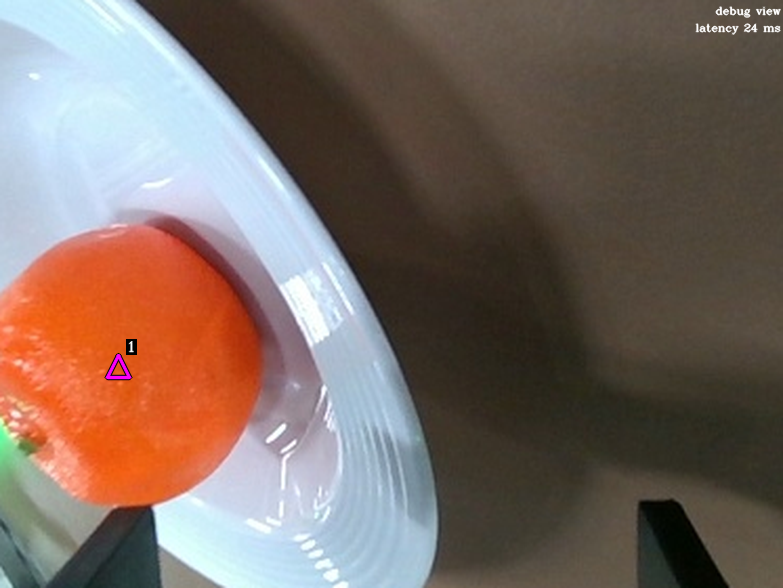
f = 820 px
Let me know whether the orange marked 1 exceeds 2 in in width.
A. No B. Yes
B. Yes
